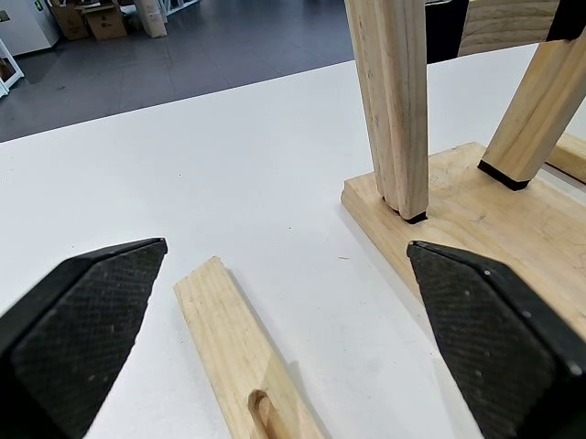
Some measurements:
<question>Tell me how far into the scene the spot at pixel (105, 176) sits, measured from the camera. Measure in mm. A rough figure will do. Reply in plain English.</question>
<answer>It's about 310 mm away.</answer>
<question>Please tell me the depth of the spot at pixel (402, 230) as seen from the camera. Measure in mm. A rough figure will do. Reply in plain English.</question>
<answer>I'd say 193 mm.</answer>
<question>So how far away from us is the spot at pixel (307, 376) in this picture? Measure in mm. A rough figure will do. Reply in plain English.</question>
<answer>Close to 158 mm.</answer>
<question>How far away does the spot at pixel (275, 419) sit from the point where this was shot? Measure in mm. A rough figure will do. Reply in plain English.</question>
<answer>Its depth is about 129 mm.</answer>
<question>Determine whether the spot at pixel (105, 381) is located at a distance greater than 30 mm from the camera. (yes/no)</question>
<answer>Yes.</answer>
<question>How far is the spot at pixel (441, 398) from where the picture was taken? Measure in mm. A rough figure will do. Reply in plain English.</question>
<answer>I'd estimate 146 mm.</answer>
